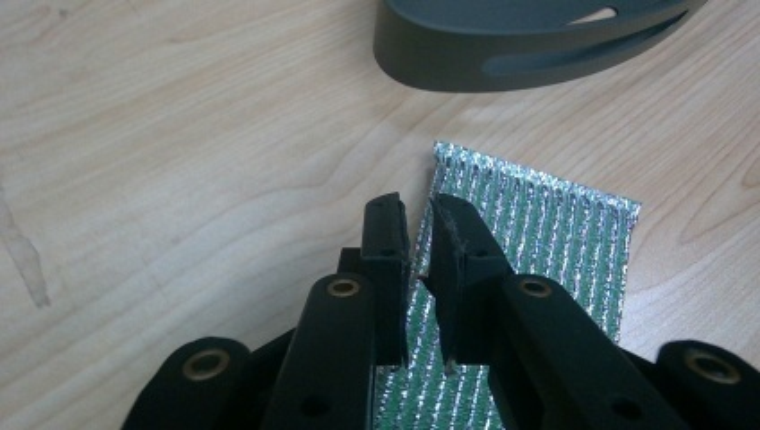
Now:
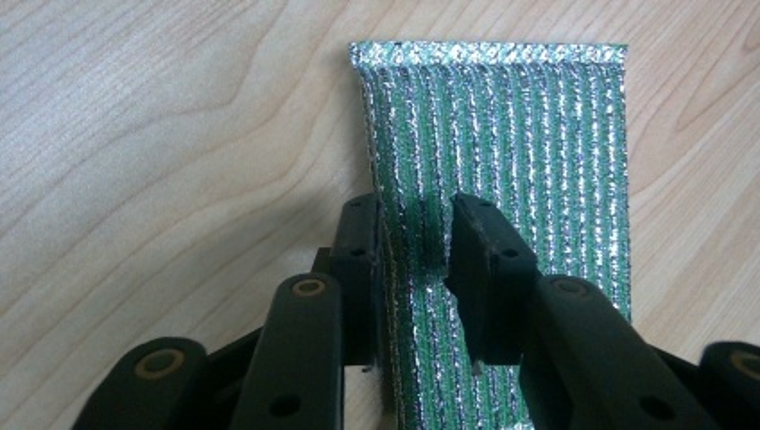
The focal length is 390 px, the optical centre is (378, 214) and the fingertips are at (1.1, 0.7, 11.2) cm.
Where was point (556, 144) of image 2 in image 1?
[561, 243]
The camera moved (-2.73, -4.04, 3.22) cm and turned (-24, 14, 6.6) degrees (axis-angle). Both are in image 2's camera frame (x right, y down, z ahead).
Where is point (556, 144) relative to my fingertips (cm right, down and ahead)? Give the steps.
Match in image 1: (561, 243)
Lens distortion: small
With the camera's turn undone = (561, 243) rotated by (24, -14, -6.6) degrees = (454, 62)
Parallax in x = 454 - 556 = -102 px
Pixels from centre = 454 - 378 = 76 px
Depth = (focal length * move right - pixels from centre * move ahead) / parallax = (390 * (-2.73) - 76 * 3.22) / (-102) = (-1064.7 - 244.72) / (-102) = -1309.42 / (-102) = 12.8 cm
Right of the camera = (x - centre x) * depth / focal length = (556 - 378) * 12.8 / 390 = 5.8 cm
Down from the camera = (y - centre y) * depth / focal length = (144 - 214) * 12.8 / 390 = -2.3 cm
From the fingertips = (right, down, depth) - fingertips = (5.8, -2.3, 12.8) - (1.1, 0.7, 11.2) = (4.7, -3.0, 1.6) cm
Is that point where the fingertips would close? no
